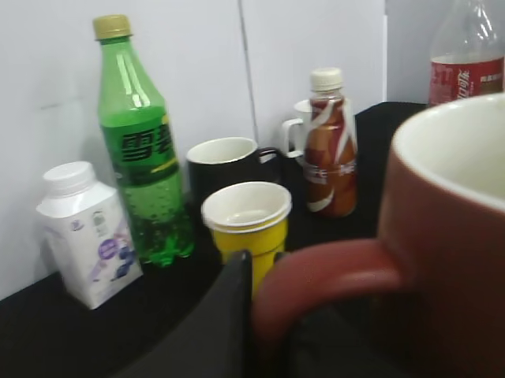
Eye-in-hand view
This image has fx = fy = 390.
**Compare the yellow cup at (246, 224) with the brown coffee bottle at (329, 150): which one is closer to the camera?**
The yellow cup

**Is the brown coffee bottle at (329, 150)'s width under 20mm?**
No

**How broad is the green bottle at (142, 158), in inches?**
2.2in

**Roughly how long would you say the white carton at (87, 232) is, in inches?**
5.0in

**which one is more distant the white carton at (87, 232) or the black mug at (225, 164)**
The black mug

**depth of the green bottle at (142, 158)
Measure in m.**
0.342m

